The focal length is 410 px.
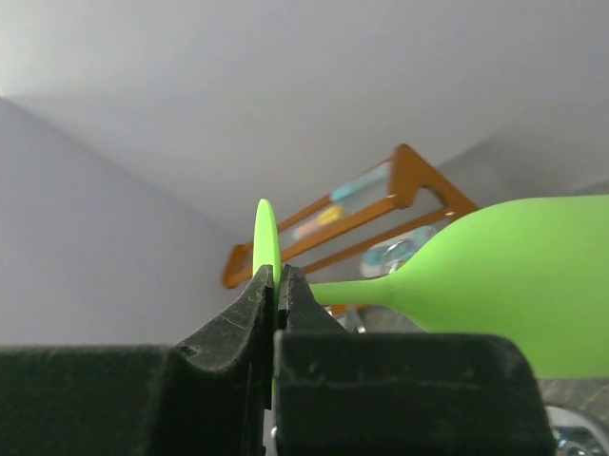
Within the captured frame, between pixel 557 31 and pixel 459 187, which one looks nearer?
pixel 557 31

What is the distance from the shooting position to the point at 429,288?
160 mm

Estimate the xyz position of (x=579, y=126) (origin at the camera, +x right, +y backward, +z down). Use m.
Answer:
(0.398, -0.596, -0.147)

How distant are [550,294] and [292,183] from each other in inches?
28.84

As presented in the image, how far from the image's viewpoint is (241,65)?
0.655m

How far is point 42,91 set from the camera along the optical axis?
81.5 cm

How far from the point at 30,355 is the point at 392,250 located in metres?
0.698

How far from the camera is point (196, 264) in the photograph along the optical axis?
99.5 cm

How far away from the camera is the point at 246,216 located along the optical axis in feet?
3.286

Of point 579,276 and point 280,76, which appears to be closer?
point 579,276

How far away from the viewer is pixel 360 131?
0.707m

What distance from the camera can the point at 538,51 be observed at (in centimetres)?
52.4

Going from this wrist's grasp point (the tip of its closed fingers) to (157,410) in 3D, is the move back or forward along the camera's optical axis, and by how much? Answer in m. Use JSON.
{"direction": "back", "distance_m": 0.117}

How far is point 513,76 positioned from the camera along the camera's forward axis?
22.07 inches

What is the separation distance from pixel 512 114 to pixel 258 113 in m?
0.408

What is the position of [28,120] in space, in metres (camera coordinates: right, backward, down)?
(-0.594, -0.868, -0.232)

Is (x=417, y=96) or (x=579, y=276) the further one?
(x=417, y=96)

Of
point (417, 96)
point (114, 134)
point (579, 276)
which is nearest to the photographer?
point (579, 276)

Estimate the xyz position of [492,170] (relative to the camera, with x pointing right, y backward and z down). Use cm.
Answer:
(31.9, -70.2, -9.8)

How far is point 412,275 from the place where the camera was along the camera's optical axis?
0.167 metres

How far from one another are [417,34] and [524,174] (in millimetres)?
310

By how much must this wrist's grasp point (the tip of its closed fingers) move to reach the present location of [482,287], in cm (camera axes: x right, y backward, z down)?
(7.4, -0.4, 0.4)

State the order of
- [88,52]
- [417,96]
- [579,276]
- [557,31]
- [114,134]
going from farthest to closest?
[114,134] > [88,52] > [417,96] > [557,31] > [579,276]

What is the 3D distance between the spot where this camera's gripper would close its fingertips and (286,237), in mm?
613

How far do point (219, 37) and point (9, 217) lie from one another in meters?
0.546

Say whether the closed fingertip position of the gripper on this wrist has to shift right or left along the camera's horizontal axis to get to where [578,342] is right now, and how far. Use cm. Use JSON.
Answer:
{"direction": "right", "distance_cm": 10.8}

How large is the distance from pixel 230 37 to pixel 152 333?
2.014 ft
